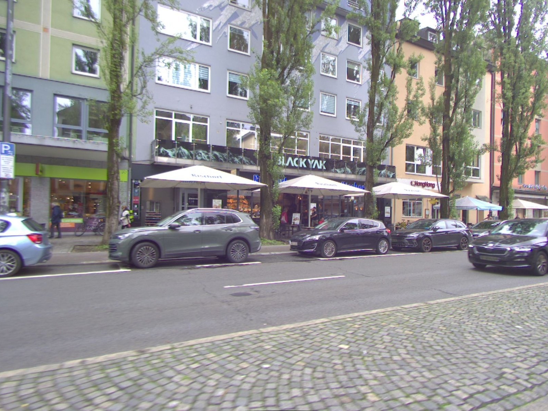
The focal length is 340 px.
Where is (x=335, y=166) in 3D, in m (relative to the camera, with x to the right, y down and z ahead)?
(4.46, -2.69, 24.11)

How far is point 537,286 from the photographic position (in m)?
6.04

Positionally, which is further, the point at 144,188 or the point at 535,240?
the point at 144,188

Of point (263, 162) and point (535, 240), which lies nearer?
point (535, 240)

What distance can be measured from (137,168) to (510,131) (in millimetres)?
27175

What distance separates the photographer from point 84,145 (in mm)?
16609

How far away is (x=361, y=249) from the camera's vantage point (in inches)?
551

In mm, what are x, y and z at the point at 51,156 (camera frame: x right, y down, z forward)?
(-11056, -2351, 17180)

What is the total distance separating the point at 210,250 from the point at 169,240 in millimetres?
1232

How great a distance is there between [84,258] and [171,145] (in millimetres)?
9658

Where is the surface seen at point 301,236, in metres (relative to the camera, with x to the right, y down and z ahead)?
(1.01, 1.07, 12.20)

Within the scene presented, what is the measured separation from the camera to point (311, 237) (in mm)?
11810

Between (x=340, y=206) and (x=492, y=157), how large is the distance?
56.3 ft

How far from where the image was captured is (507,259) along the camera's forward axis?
901cm

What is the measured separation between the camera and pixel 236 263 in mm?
9907

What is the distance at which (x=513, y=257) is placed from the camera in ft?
29.3

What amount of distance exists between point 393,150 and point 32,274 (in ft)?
87.8

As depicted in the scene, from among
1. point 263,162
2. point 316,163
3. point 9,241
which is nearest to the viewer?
point 9,241

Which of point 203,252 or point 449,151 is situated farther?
point 449,151

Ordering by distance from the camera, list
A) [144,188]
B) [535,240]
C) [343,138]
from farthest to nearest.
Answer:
[343,138], [144,188], [535,240]

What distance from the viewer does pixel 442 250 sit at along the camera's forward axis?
1424 cm

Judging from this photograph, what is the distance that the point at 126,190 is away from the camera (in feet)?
62.9

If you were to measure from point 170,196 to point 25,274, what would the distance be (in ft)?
48.7
